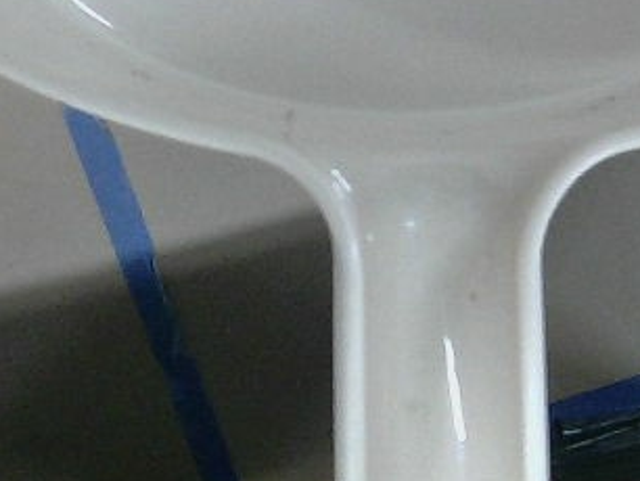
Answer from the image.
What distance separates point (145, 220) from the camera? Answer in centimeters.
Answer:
25.4cm
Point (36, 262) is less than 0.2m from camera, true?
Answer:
no
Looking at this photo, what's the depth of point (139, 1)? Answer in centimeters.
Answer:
21.5cm
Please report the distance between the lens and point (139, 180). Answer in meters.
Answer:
0.252m
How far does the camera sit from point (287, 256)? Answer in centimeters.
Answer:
25.8cm
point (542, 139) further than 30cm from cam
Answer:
no
